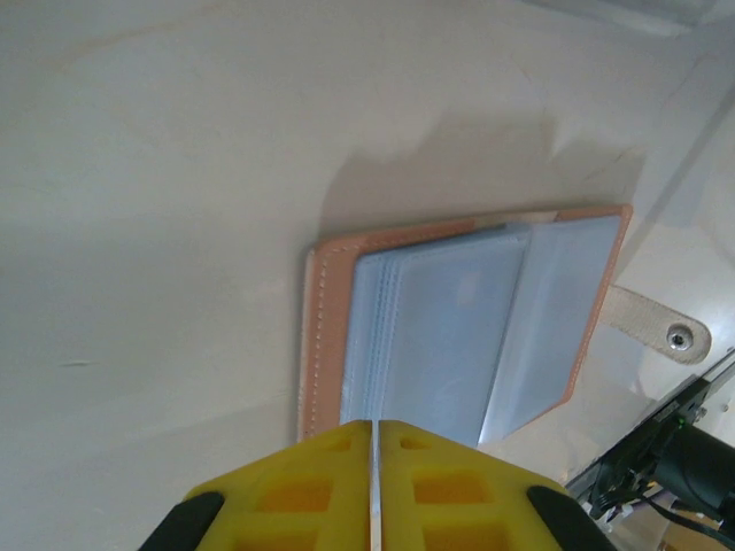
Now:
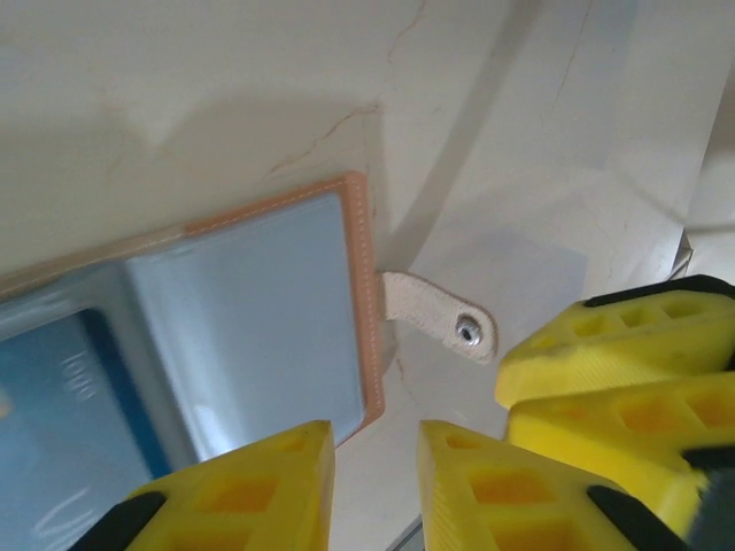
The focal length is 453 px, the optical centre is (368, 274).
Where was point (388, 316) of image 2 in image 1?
[597, 321]
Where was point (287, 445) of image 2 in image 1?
on the gripper
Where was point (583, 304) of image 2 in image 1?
moved
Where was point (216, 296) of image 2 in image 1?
[555, 268]
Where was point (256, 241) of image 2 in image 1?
[580, 237]
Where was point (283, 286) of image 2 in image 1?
[578, 274]
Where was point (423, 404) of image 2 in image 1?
[575, 405]
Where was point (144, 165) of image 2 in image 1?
[548, 171]
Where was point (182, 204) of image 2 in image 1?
[550, 202]
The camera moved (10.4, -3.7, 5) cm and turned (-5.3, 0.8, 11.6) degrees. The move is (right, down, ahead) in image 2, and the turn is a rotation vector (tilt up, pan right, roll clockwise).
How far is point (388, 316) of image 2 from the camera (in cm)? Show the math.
Match in image 1: (597, 321)
Lens distortion: small
Without the rotation = (597, 321) rotated by (5.3, -0.8, -11.6) degrees = (590, 233)
Shift in x = 590 - 388 = 202 px
Pixels from centre = 590 - 368 = 222 px
Depth = (focal length × move right - pixels from centre × move ahead) / shift = (453 × 10.4 - 222 × 5) / 202 = (4711.2 - 1110) / 202 = 3601.2 / 202 = 17.8 cm
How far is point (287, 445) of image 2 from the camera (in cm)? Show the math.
Match in image 1: it moves with the camera, so can't triangulate
Depth ≈ 8.0 cm
